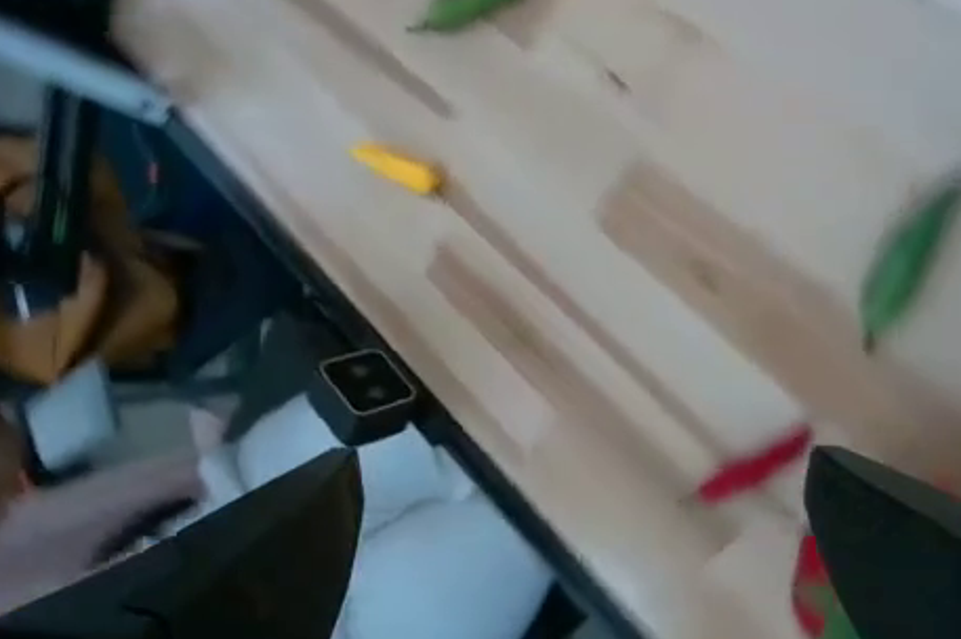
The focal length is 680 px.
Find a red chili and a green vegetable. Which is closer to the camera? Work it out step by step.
Red chili: pixel (753, 467), depth: about 27.7 cm
Green vegetable: pixel (898, 274), depth: about 22.6 cm
Comparison: 22.6 < 27.7
Answer: green vegetable
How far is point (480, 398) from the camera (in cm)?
37.5
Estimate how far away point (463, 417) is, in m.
0.386
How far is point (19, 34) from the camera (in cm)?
50.1
